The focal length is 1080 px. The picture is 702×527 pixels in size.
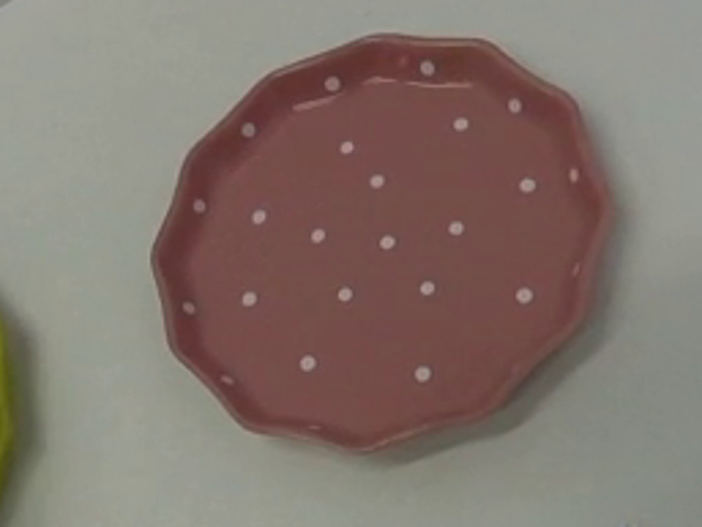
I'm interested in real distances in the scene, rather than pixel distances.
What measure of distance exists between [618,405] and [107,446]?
218 millimetres

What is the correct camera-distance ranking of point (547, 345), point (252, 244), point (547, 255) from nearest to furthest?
point (547, 345) → point (547, 255) → point (252, 244)

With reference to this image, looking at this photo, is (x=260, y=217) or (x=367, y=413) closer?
(x=367, y=413)

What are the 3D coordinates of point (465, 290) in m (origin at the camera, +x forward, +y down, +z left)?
(0.450, 0.012, -0.047)

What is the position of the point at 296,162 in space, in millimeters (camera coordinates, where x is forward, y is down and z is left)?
(501, -45, 25)

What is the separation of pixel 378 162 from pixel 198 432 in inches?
5.66

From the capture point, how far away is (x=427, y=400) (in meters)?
0.432

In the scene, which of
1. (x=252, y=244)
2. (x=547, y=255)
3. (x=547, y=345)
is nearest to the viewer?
(x=547, y=345)

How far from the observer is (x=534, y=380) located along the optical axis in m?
0.431

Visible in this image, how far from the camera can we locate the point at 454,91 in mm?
495

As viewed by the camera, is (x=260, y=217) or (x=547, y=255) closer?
(x=547, y=255)

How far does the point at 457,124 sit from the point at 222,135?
0.107m

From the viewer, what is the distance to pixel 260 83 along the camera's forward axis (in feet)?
1.671

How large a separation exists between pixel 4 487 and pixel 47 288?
0.100m

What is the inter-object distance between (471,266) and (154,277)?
0.139m

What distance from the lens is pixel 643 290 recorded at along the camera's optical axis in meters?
0.437

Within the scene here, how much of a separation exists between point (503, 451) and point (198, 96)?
239 mm

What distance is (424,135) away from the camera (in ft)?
1.603

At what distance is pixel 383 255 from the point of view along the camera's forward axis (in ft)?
1.532

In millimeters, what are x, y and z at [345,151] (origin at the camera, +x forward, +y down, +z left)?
(496, -49, 3)

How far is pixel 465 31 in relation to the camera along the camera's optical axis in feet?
1.697

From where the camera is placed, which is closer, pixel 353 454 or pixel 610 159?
pixel 353 454

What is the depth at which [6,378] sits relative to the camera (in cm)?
47.9
